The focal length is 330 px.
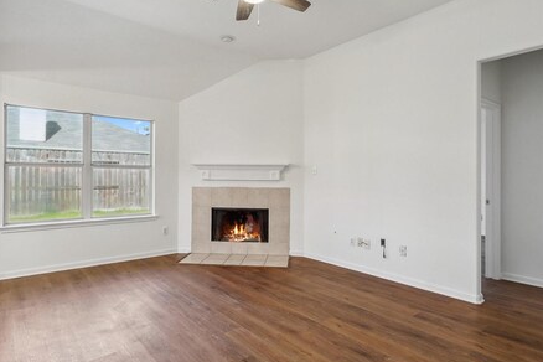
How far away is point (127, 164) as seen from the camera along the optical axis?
4.84 meters

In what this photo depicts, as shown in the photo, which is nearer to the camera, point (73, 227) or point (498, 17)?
point (498, 17)

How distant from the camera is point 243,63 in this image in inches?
192

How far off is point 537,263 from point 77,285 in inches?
203

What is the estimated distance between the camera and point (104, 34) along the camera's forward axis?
3.65 metres

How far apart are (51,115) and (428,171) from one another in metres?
4.64

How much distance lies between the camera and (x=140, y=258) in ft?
15.7

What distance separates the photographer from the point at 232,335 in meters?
2.50

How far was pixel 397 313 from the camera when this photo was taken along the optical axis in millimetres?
2936

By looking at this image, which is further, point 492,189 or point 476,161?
point 492,189

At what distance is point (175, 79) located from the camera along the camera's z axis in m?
4.71

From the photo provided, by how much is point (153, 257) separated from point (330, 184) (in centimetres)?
284

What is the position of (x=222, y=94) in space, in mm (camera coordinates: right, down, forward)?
(-774, -1350, 5092)

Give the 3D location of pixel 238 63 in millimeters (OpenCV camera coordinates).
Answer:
(-496, -1745, 4844)

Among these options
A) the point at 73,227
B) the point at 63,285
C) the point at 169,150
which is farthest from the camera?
the point at 169,150

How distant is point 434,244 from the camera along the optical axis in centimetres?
345

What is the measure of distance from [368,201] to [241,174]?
6.50 ft

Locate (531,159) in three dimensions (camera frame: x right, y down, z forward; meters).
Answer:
(2.94, -0.25, 3.72)

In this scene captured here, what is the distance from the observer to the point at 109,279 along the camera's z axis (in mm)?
3843

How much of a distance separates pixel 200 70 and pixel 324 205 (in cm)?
264

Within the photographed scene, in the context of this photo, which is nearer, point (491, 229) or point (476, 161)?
point (476, 161)

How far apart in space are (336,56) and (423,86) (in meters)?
1.39

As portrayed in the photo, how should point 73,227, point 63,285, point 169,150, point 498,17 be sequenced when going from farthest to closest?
point 169,150
point 73,227
point 63,285
point 498,17
